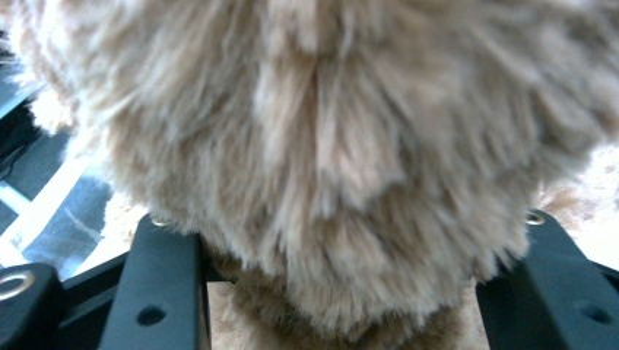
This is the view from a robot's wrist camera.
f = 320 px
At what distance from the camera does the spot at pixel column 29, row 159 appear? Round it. 168 centimetres.
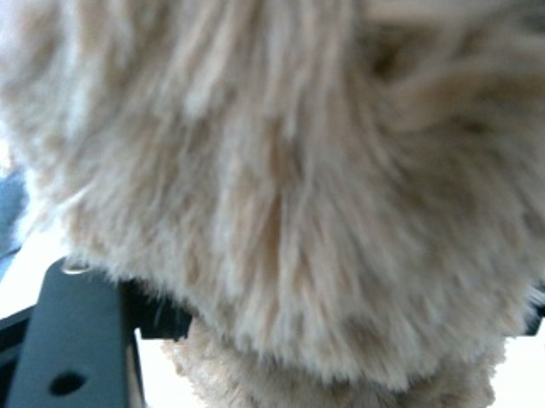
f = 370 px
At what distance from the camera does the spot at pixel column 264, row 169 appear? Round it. 6 centimetres.
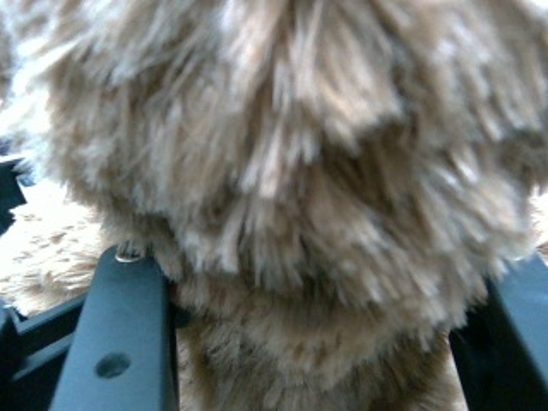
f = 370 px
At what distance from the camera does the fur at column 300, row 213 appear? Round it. 5 centimetres.
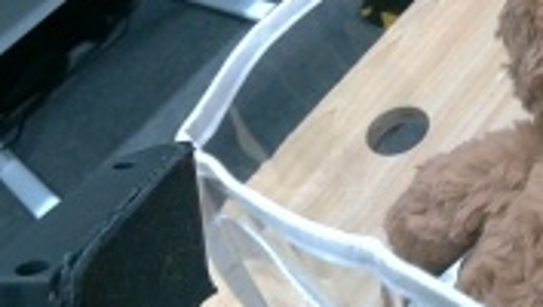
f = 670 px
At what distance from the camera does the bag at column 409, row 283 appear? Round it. 16 centimetres.
